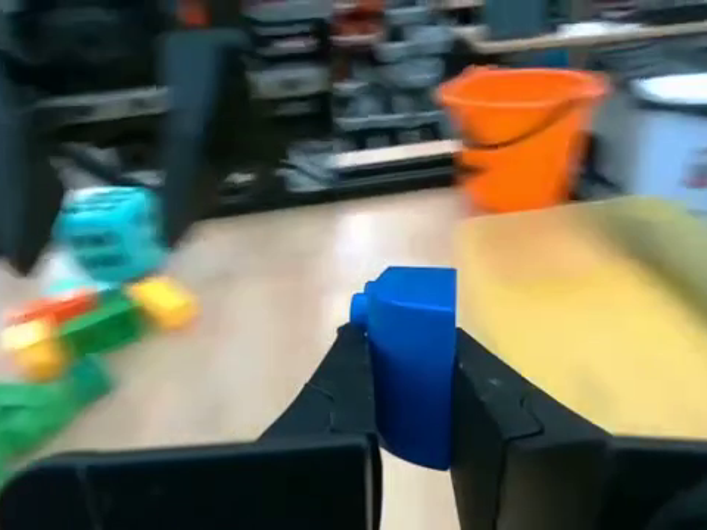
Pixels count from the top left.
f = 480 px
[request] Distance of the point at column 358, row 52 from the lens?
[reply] Approximately 205.8 centimetres.
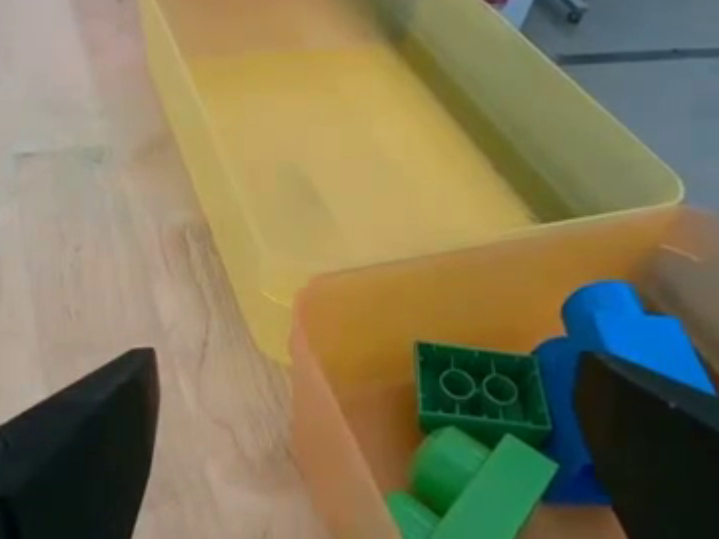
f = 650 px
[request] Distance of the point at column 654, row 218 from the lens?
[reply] Approximately 26.5 centimetres.
